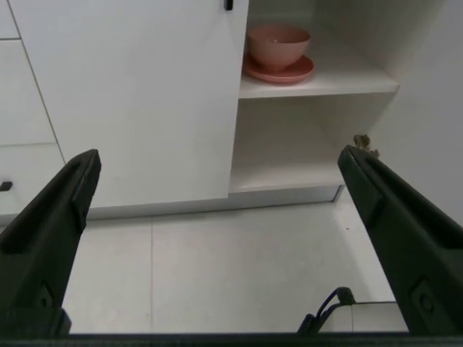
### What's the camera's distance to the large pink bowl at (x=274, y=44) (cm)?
About 68.7 cm.

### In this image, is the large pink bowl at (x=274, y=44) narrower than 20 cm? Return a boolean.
True

